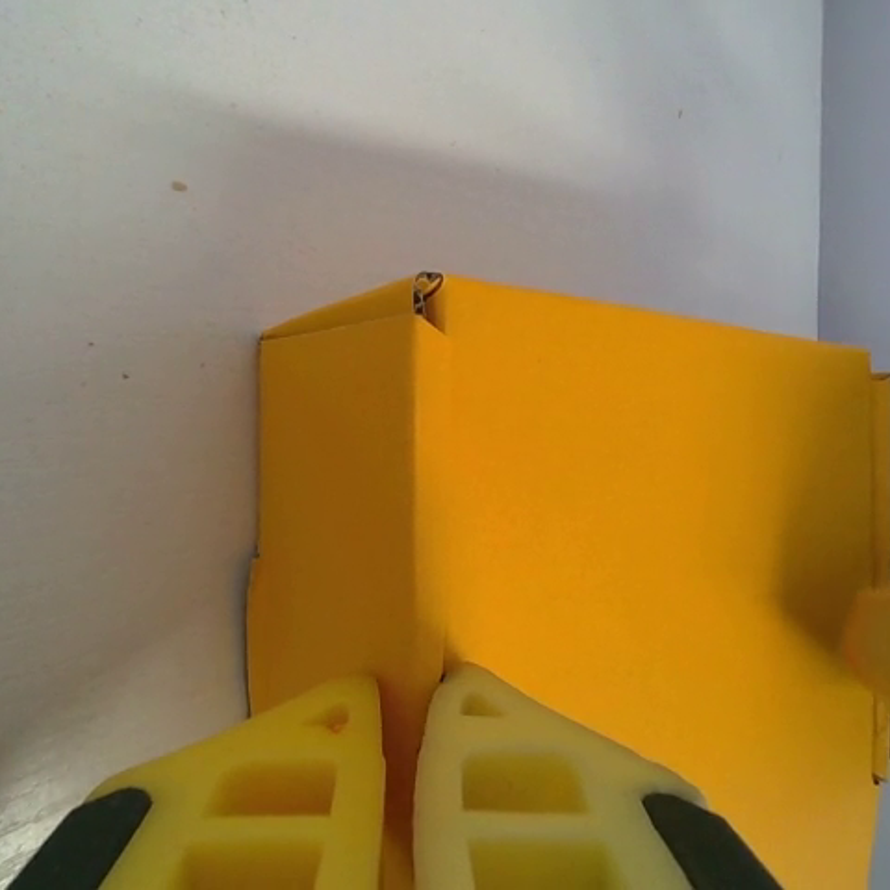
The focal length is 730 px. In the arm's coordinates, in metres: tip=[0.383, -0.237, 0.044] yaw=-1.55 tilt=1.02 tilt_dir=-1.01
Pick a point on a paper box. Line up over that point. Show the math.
Paper box: pixel (640, 555)
Going straight down, the gripper lands at: (255, 673)
Gap right in the picture ≈ 0.047 m
Gap up in the picture ≈ 0.016 m
Picture right, in the arm's axes = (cos(yaw), sin(yaw)) = (cos(-1.55), sin(-1.55)) = (0.021, -1.000)
Picture up, in the arm's axes = (-sin(yaw), cos(yaw)) = (1.000, 0.021)
Move = gap right * picture right + gap up * picture up = 0.047 * (0.021, -1.000) + 0.016 * (1.000, 0.021) = (0.017, -0.047) m
Goal = tip + move = (0.383, -0.237) + (0.017, -0.047) = (0.400, -0.284) m
Length of the move = sqrt(0.017^2 + (-0.047)^2) = 0.050 m
Lined up before the move (within 0.02 m)? 0.050 >= 0.02, so no
